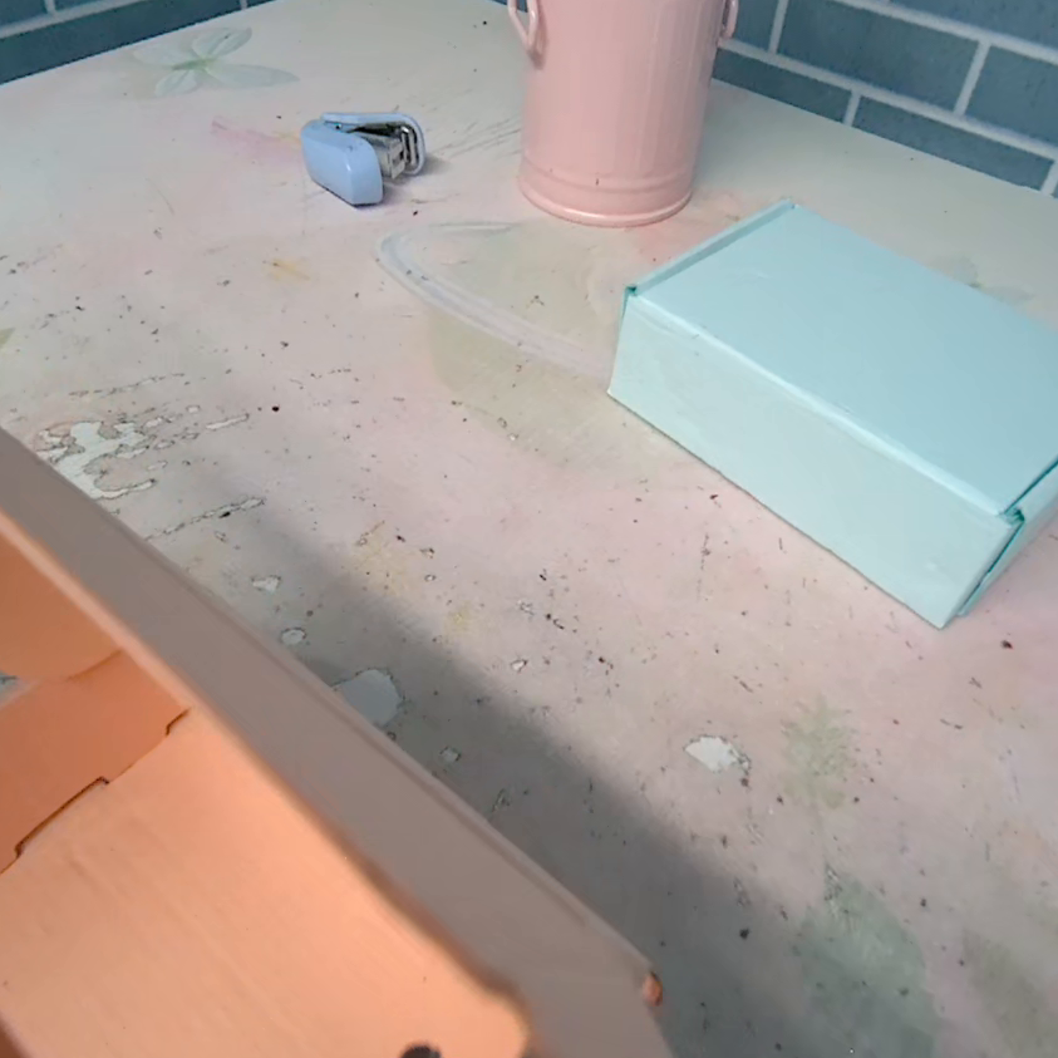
### Please say which way the lid at (968, 389) must be moved horizontally for it to be centred in this photo.
Left

### Is a finger opening of 3in wide enough for the pale blue box at (892, 404)? Write 1 for yes and 0 for no.
0

